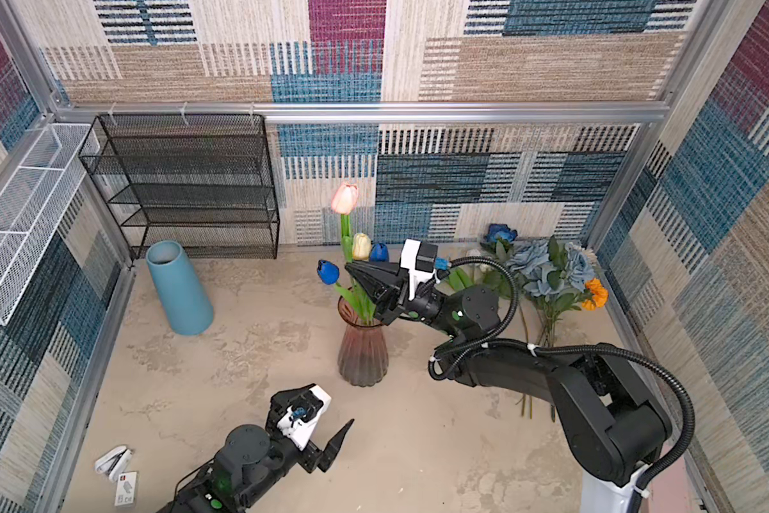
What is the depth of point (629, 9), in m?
0.857
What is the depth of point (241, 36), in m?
0.866
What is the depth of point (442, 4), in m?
0.839
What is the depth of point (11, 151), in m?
0.849
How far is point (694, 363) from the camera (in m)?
0.936
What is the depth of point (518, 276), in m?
1.079
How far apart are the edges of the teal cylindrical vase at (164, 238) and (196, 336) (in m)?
0.239
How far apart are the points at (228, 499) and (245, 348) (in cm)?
43.5
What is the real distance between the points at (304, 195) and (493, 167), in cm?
44.8
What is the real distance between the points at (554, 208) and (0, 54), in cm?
119.3
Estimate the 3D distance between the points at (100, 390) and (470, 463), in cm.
74.4
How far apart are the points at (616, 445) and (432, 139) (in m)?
0.748
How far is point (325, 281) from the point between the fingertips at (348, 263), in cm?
7.9
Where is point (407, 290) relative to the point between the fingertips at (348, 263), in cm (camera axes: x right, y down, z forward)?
8.9, 4.2, -2.3
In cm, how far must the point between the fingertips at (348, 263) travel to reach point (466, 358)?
22.7
